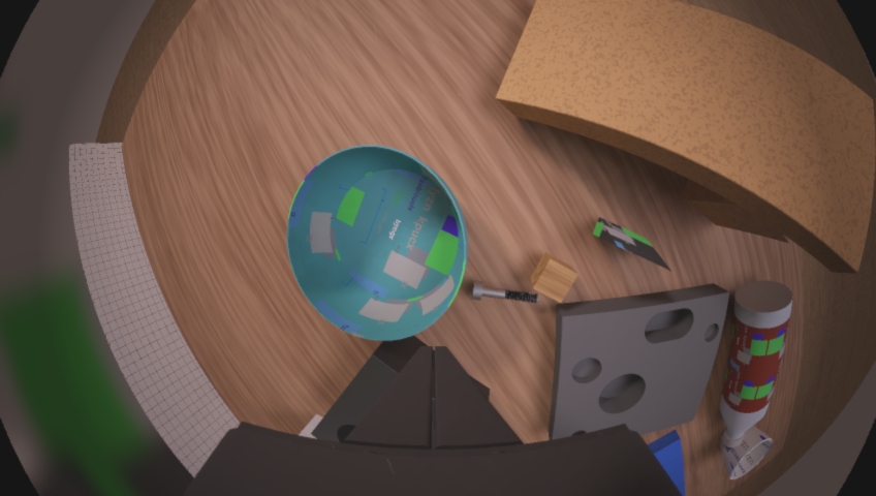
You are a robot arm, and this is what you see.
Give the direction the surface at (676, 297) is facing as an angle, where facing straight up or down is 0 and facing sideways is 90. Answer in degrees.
About 89 degrees

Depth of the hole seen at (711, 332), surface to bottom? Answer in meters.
About 0.006 m

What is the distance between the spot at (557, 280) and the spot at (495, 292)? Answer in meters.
About 0.048 m

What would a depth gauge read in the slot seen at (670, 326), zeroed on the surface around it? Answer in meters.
About 0.022 m

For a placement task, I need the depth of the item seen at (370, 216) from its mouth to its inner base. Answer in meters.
About 0.050 m

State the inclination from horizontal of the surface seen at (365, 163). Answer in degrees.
About 72 degrees

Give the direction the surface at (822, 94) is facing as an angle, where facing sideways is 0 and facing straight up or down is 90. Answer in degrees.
About 59 degrees

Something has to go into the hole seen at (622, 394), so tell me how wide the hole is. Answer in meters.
About 0.045 m

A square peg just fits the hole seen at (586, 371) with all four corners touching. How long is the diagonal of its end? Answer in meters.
About 0.025 m

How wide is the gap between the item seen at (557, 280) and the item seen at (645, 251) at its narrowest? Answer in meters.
About 0.030 m

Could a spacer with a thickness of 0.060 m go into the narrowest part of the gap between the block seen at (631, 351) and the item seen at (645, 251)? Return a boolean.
False

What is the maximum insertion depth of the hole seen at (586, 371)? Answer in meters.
About 0.009 m

